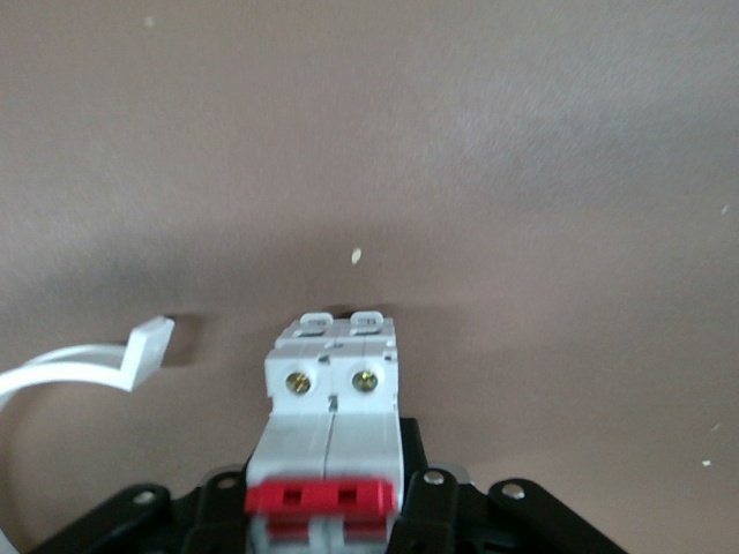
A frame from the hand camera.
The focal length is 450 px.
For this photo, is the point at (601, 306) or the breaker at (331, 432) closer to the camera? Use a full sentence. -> Of the point at (601, 306) and the breaker at (331, 432), the one in front from the camera's view is the breaker at (331, 432).
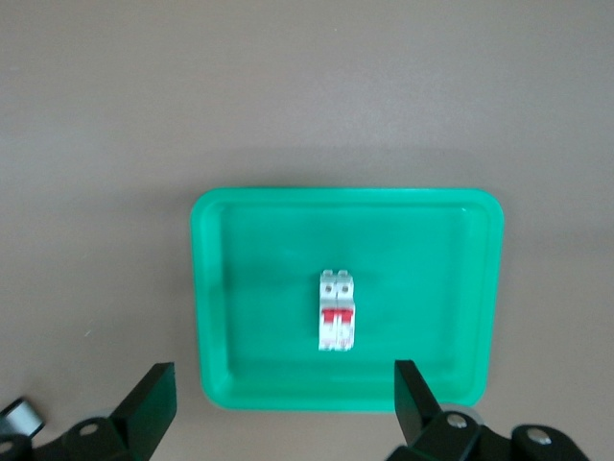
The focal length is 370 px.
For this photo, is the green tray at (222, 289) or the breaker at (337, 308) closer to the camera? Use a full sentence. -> Of the green tray at (222, 289) and the breaker at (337, 308), the one in front from the camera's view is the breaker.
